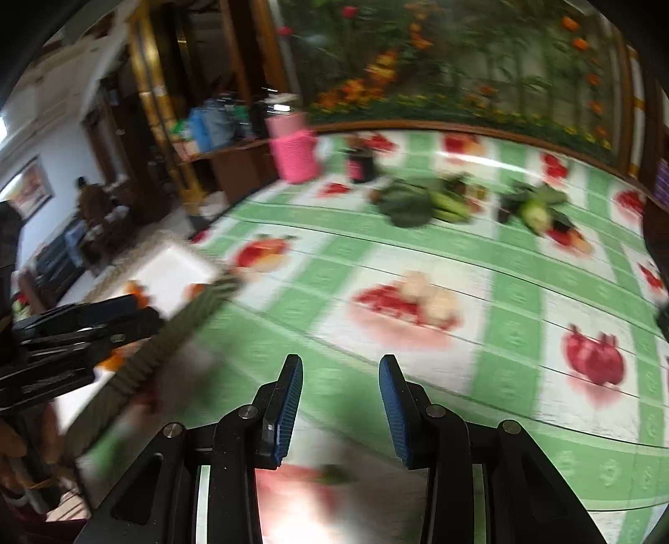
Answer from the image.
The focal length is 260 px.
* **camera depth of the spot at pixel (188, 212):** 2098 millimeters.
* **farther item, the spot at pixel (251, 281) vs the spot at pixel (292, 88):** The spot at pixel (292, 88).
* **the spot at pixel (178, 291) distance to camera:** 290 millimeters.
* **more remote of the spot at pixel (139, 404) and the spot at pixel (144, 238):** The spot at pixel (144, 238).
